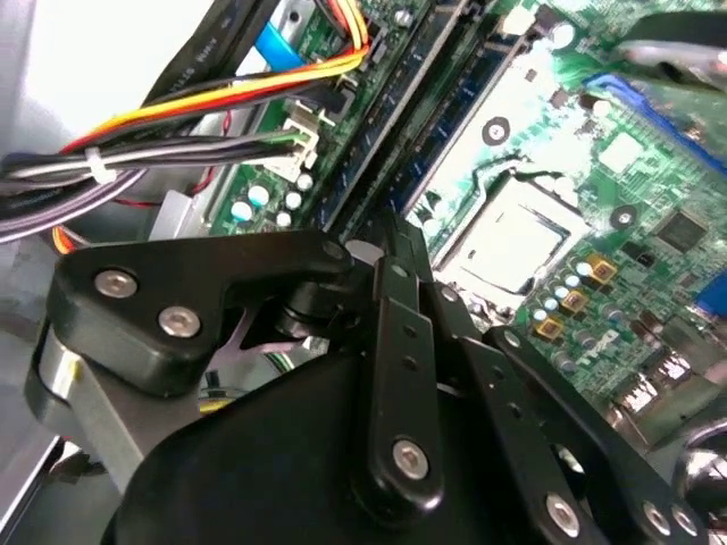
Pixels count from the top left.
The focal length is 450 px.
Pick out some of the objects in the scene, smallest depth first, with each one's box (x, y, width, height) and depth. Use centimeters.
1. black ribbon cable: [144, 0, 134, 104], 10.6 cm
2. blue cable: [256, 22, 50, 50], 12.3 cm
3. blue cable: [583, 74, 144, 102], 15.6 cm
4. green motherboard: [211, 0, 516, 443], 18.5 cm
5. blue cable: [695, 269, 32, 49], 22.1 cm

